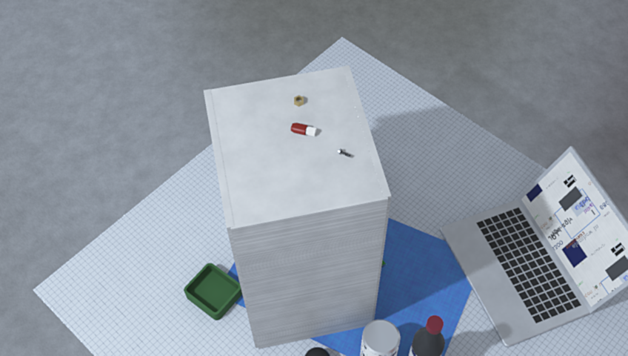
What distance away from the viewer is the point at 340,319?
145.8 centimetres

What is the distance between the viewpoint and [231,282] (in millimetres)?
1563

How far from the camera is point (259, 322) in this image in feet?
4.547

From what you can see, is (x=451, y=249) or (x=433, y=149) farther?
(x=433, y=149)

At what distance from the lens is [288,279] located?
1.253 m

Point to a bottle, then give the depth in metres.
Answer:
[429,339], 1.310 metres

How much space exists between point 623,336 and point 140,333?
1.023m

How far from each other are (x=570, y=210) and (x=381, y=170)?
63.5 centimetres

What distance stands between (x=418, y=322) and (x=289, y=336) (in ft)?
0.915

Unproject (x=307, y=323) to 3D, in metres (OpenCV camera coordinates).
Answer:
(-0.013, 0.294, 1.441)

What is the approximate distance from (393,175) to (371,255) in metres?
0.519

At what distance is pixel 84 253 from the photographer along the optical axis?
163.3 cm

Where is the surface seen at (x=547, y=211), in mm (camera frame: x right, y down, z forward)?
(527, 76, 1608)

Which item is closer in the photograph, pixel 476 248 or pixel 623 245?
pixel 623 245

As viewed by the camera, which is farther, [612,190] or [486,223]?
[612,190]

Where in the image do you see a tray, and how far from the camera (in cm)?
(213, 291), 156.9 cm

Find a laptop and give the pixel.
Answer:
[544, 252]

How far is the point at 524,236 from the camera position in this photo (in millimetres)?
1623

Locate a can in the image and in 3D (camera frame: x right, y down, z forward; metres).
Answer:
(380, 339), at (0.129, 0.314, 1.392)

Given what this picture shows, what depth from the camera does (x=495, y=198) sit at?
5.561 feet

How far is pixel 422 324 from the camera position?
59.96 inches
